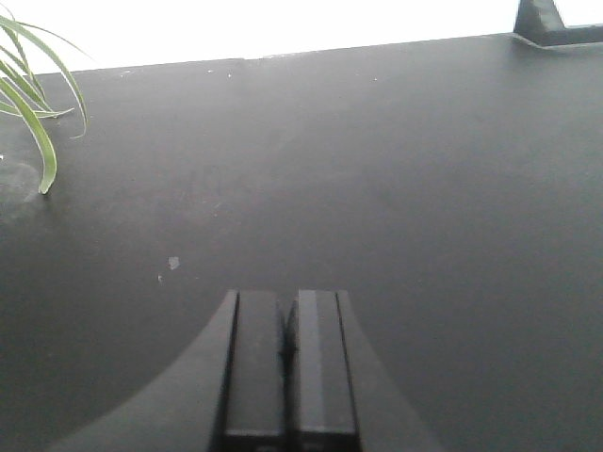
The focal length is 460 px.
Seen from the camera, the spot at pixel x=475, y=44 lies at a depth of 74 cm.
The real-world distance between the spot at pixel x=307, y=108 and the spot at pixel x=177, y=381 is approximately 52 cm.
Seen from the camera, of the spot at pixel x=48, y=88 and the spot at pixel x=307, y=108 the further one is the spot at pixel x=48, y=88.
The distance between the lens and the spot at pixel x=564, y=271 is 31 cm.
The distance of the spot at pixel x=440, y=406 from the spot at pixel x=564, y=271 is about 14 cm.
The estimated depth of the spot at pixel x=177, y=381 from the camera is 8 cm.
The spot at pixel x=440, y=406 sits 23 cm from the camera.
